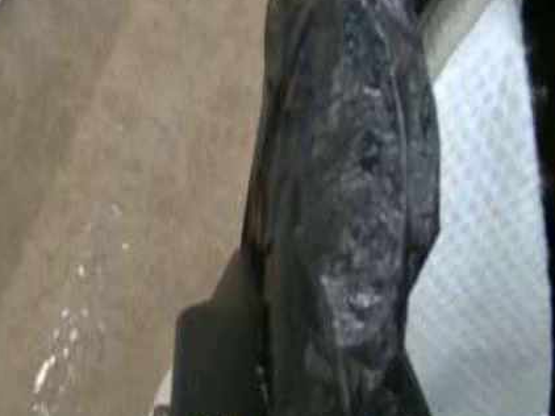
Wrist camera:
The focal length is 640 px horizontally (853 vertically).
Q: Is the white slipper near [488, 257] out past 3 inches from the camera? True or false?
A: True.
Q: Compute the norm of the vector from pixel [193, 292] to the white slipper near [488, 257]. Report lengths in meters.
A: 0.51
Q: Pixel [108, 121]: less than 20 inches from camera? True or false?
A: False.
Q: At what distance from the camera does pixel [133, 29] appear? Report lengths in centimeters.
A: 82
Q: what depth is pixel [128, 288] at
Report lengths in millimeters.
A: 635
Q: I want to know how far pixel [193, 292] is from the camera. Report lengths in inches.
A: 26
